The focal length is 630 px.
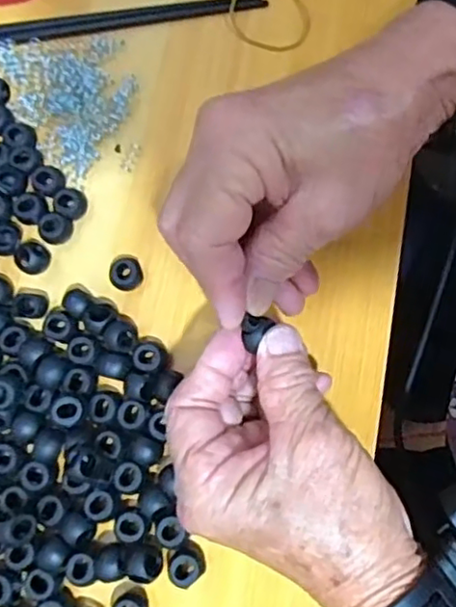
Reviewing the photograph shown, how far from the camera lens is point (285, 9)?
0.375m

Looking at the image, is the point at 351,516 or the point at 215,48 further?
the point at 215,48

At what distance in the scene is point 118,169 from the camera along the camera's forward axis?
37.0 cm

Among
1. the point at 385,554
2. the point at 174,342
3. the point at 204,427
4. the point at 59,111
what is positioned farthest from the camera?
the point at 59,111

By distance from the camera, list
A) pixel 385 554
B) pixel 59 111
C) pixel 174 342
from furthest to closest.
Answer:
pixel 59 111, pixel 174 342, pixel 385 554

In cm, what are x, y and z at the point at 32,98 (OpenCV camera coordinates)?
(-11.2, -12.1, 38.3)

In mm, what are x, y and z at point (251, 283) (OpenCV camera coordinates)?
(11, -9, 271)

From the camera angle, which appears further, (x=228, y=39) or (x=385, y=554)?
(x=228, y=39)

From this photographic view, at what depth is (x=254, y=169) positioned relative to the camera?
0.763ft

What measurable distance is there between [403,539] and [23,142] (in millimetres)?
290

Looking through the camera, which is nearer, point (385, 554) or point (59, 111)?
point (385, 554)

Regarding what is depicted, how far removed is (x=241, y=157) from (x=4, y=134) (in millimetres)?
198

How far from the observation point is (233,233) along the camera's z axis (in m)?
0.246

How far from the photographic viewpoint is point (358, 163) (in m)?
0.233

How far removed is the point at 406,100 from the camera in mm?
232

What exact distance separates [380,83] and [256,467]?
16.0cm

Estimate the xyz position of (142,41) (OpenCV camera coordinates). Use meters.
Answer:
(-0.050, -0.159, 0.384)

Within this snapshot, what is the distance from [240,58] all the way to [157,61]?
0.050m

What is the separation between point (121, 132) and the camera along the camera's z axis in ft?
1.222

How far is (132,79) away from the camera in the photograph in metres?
0.377

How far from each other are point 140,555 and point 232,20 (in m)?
0.301

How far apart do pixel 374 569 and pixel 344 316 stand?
0.431ft

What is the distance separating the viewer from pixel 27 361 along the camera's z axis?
0.342 meters
